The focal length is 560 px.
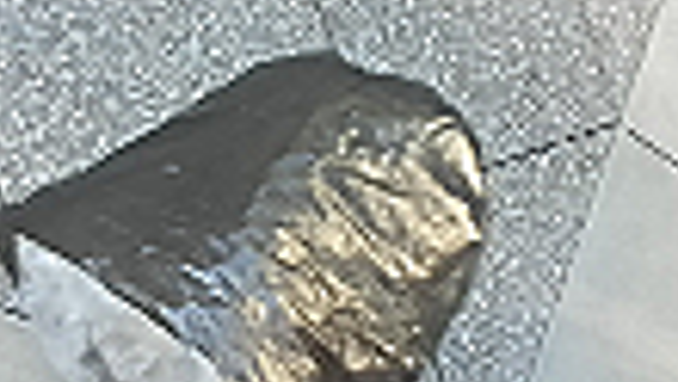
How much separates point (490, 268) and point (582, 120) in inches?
15.54

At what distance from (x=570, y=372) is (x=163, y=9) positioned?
3.312 feet

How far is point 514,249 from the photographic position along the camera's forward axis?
1086 mm

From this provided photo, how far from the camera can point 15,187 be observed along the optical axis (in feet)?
2.69

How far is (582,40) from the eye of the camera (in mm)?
1206

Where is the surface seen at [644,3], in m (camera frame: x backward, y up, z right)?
(-1.277, 0.438, 0.710)

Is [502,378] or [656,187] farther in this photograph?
[656,187]

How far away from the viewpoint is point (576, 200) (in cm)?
114.6

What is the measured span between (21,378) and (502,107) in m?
0.94

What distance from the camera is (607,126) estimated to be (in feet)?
3.93

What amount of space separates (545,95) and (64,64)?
897 mm

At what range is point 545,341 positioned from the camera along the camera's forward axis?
1.08 m

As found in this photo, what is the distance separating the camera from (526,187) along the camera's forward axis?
111.2 centimetres

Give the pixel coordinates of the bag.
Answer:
[255, 243]

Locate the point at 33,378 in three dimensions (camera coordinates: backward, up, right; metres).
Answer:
(-0.804, -0.266, -0.430)

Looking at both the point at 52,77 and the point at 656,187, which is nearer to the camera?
the point at 52,77

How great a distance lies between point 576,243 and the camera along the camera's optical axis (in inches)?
44.62

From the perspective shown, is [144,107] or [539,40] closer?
[144,107]
